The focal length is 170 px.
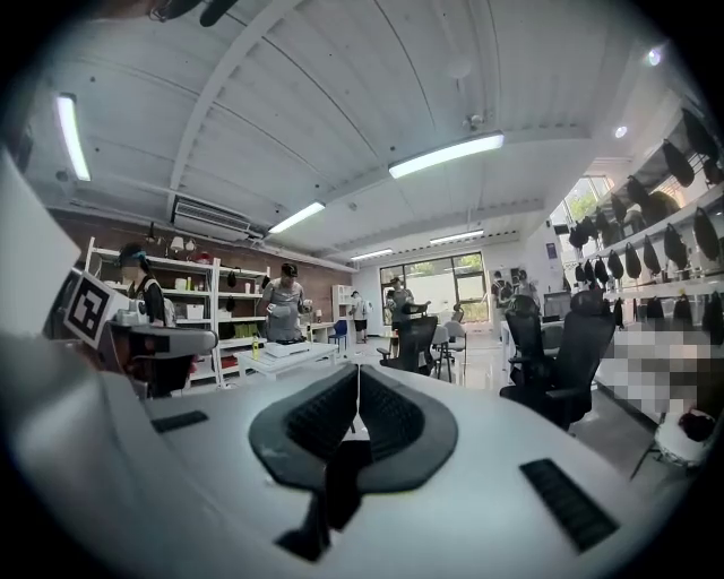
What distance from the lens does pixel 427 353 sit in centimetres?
170.8

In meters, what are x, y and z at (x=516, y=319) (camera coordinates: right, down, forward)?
(1.293, 0.313, 1.118)

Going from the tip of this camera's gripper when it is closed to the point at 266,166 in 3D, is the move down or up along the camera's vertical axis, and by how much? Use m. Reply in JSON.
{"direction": "up", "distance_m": 1.477}

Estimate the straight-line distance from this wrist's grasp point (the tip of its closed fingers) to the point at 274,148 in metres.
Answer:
2.256

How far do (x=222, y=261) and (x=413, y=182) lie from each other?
378.5 cm

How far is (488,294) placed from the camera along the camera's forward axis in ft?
13.191

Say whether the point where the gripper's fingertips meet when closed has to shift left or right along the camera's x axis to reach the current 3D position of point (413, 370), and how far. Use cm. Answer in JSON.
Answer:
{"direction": "right", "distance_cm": 54.4}

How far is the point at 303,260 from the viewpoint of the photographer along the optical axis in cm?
442.3

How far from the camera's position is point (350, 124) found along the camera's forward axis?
1.315 m

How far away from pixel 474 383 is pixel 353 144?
3.270 m

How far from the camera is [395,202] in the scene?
9.068 feet

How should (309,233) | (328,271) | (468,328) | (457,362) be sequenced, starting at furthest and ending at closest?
1. (328,271)
2. (468,328)
3. (309,233)
4. (457,362)

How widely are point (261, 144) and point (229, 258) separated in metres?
2.539

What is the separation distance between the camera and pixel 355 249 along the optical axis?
4438 mm

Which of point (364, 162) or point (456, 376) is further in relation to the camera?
point (456, 376)

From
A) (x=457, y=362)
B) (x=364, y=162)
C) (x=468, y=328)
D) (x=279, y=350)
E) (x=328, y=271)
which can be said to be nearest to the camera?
(x=279, y=350)

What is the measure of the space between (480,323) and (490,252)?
6.571 ft

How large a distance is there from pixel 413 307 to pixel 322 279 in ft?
13.036

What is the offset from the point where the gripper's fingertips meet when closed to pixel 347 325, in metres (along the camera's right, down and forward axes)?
(-0.420, 1.256, 4.961)

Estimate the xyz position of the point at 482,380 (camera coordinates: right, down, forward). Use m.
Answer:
(1.646, 1.347, 1.846)

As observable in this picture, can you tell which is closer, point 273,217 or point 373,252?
point 273,217

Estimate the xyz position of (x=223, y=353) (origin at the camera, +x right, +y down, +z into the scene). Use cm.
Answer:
(-255.6, 131.9, 249.5)

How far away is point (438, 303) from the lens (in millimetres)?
4701

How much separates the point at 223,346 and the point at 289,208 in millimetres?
2532

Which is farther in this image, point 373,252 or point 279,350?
point 373,252

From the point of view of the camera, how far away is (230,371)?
219.8 cm

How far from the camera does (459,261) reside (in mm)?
4524
